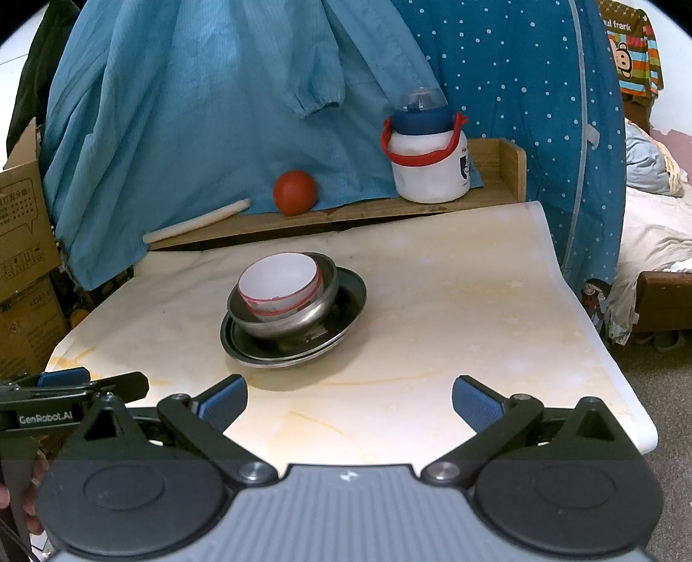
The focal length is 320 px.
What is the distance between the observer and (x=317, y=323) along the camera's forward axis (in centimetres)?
31.2

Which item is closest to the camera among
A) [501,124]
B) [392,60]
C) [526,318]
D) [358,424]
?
[358,424]

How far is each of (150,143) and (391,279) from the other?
48.3 centimetres

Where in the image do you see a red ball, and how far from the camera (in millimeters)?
[295, 193], 454 millimeters

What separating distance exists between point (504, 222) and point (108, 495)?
447mm

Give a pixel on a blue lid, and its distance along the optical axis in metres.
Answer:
[422, 122], 0.349 metres

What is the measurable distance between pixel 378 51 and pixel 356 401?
0.455 metres

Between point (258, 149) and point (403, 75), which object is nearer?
point (403, 75)

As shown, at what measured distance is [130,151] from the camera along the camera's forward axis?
39.4cm

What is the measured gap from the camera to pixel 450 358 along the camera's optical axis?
29.5 centimetres

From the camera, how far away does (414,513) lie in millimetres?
44

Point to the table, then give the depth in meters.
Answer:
(476, 303), 0.344 meters

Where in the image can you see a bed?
[658,242]

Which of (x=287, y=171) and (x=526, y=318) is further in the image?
(x=287, y=171)

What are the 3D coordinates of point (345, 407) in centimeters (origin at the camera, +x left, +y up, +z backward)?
(0.1, -9.6, -27.6)

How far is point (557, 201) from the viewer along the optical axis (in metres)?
0.443

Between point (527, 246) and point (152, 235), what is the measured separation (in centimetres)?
63.7

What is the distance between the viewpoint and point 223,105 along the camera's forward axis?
43.6 cm

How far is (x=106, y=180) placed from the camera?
15.04 inches

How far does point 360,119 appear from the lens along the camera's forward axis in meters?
0.437

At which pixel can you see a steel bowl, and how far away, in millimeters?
(312, 318), 305 millimeters

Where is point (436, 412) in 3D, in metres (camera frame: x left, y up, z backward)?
(-0.077, -0.095, -0.256)
